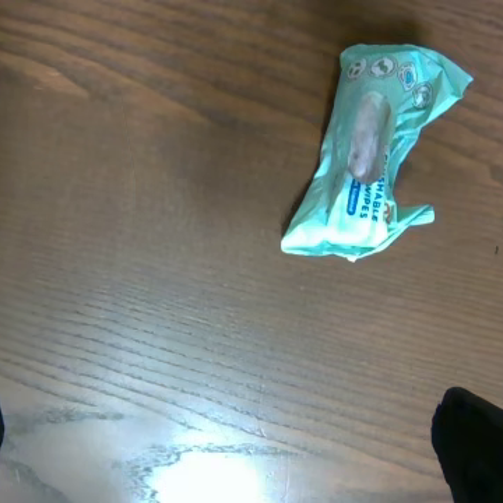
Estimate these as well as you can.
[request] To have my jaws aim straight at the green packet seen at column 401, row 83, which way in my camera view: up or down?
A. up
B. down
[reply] A. up
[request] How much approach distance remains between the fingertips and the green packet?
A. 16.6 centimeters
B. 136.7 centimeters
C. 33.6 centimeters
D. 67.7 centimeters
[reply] A. 16.6 centimeters
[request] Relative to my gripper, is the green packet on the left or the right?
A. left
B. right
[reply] B. right
